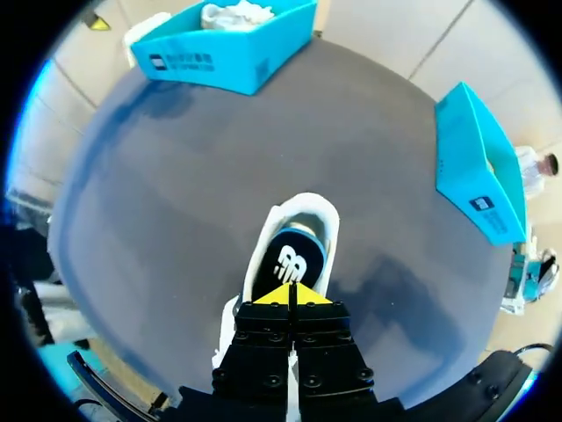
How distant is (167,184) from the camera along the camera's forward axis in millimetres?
249

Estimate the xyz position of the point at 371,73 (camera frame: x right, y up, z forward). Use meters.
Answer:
(0.196, 0.362, 0.336)

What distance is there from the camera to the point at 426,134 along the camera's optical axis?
322 mm

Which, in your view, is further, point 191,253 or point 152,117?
point 152,117

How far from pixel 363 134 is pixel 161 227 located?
37.8cm

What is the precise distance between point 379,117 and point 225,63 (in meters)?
0.310

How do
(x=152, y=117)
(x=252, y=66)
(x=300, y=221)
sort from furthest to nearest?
(x=152, y=117) → (x=252, y=66) → (x=300, y=221)

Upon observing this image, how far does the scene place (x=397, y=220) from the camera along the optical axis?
27.8 centimetres

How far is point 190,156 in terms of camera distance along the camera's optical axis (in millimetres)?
260

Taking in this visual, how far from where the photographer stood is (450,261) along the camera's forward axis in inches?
11.06

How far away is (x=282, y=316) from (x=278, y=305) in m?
0.012

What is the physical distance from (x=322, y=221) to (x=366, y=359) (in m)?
0.284

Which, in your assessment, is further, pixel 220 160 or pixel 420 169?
pixel 420 169

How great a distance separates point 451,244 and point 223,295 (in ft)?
1.466

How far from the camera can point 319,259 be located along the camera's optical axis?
0.492 feet

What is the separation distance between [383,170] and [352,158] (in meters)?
0.061

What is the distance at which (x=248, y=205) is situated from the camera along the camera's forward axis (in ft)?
0.846

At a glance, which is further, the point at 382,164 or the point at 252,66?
the point at 382,164

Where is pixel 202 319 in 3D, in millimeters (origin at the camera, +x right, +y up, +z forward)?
(-138, -156, 223)

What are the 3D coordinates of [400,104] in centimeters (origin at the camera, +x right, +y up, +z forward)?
(25.5, 26.7, 32.7)

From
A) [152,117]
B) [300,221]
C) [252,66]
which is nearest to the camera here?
[300,221]

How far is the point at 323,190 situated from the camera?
0.272 meters

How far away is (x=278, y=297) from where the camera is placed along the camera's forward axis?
96 millimetres
